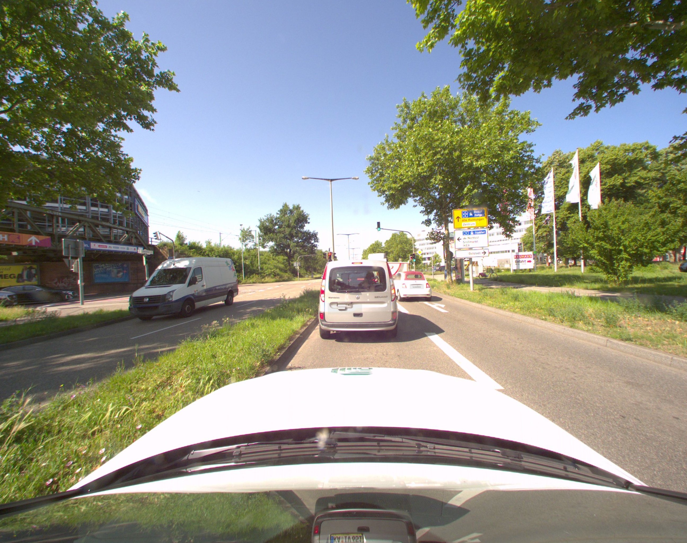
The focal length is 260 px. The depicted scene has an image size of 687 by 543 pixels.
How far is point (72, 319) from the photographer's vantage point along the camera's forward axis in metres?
10.6

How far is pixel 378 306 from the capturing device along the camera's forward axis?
5.46 meters

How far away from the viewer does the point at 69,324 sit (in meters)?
8.92

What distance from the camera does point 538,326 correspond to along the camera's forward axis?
6.64 m

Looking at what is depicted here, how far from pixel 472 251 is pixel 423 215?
5464mm

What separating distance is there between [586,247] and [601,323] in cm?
1281

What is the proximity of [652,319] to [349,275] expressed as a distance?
25.0ft

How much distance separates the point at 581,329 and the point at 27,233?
40312 mm

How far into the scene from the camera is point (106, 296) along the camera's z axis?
92.7ft

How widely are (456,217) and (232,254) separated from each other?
4455cm

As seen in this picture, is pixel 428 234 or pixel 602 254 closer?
pixel 602 254

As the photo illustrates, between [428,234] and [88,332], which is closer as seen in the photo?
[88,332]

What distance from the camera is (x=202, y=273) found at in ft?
39.6

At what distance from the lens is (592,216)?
14.3 metres

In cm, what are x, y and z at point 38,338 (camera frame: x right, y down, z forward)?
(-906, 198, 753)

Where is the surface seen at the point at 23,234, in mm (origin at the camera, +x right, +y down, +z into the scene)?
(-30479, -3299, 24113)

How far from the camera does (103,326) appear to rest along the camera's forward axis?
960 centimetres

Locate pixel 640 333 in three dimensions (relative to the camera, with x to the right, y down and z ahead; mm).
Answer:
(5613, 1214, 4941)

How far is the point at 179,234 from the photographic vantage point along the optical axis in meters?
42.2

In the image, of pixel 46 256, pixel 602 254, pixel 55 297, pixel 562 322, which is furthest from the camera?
pixel 46 256

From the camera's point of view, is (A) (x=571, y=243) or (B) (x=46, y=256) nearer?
(A) (x=571, y=243)

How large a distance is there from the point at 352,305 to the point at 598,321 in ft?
18.5

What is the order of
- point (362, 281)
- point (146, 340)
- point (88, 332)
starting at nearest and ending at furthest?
point (362, 281) → point (146, 340) → point (88, 332)
